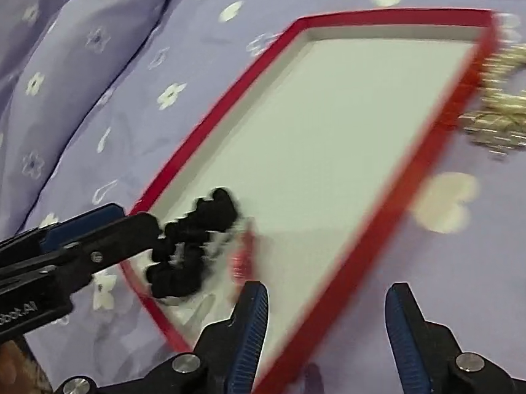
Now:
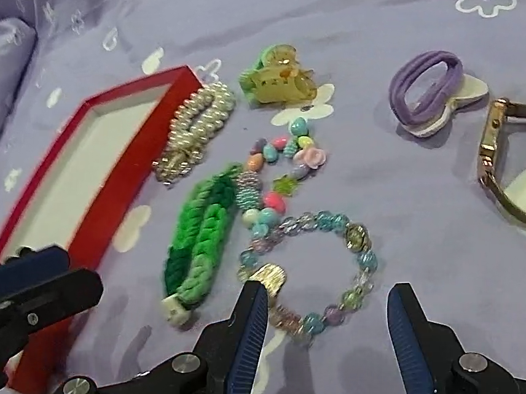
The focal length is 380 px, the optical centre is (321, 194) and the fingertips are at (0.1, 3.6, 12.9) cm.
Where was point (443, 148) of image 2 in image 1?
out of view
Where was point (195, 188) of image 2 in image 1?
out of view
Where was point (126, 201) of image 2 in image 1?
[423, 162]
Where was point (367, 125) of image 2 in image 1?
out of view
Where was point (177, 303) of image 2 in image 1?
out of view
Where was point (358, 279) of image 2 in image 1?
out of view
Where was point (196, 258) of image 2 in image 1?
out of view
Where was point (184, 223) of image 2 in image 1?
out of view
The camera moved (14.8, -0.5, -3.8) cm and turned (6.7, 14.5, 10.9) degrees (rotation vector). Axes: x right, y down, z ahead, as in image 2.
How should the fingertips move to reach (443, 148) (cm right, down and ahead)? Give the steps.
Same point in image 1: out of view, so can't triangulate
Depth by eye ≈ 17.5 cm
Right of the camera ≈ 5.9 cm
Down from the camera ≈ -2.2 cm
Offset = (right, down, depth) - fingertips = (5.9, -2.2, 17.5) - (0.1, 3.6, 12.9) = (5.8, -5.8, 4.6) cm
Would the fingertips close on that exact spot? no
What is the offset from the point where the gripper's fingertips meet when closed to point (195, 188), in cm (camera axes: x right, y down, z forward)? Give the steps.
Same point in image 1: out of view, so can't triangulate
Depth by eye ≈ 21.5 cm
Right of the camera ≈ -7.5 cm
Down from the camera ≈ -0.4 cm
Offset = (right, down, depth) - fingertips = (-7.5, -0.4, 21.5) - (0.1, 3.6, 12.9) = (-7.6, -4.0, 8.6) cm
Would the fingertips close on that exact spot? no
